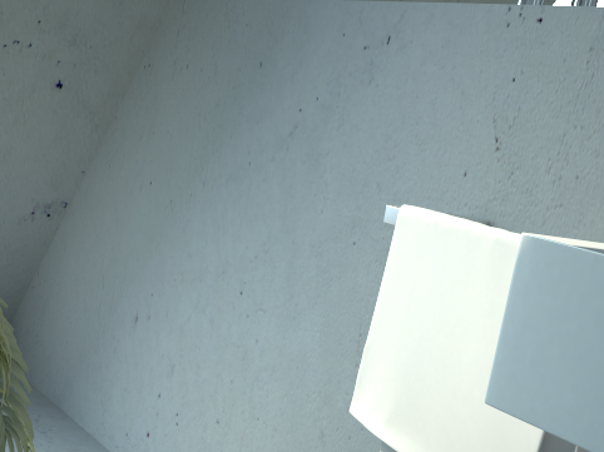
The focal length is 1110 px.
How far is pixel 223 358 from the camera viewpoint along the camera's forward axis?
2547 mm

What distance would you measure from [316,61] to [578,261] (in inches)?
49.3

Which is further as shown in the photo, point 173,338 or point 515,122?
point 173,338

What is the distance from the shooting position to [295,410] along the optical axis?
2.29 metres

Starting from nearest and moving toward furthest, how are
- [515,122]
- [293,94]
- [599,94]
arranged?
[599,94], [515,122], [293,94]

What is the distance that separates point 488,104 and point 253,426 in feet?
3.02

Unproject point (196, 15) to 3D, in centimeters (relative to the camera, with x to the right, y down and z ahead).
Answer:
(-27, -53, 282)

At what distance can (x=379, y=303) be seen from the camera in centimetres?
177

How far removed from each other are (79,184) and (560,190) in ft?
6.22

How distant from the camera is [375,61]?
7.18 feet

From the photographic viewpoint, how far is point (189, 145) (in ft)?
9.13

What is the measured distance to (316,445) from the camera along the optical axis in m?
2.22

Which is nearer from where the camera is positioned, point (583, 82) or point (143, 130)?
point (583, 82)

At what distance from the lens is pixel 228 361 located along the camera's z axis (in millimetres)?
2529

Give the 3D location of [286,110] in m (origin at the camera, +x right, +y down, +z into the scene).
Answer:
(-0.03, -0.25, 2.43)

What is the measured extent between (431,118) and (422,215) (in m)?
0.37

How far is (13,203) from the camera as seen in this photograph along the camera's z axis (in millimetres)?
3286

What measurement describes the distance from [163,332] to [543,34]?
4.45ft

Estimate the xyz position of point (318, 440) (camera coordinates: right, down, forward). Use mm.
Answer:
(34, 430, 2214)

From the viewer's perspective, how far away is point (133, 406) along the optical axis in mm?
2899

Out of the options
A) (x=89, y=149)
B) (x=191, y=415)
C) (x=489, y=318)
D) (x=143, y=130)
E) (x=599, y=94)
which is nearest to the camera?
(x=489, y=318)

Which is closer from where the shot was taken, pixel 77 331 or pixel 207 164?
pixel 207 164

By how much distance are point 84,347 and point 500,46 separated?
1.73 m
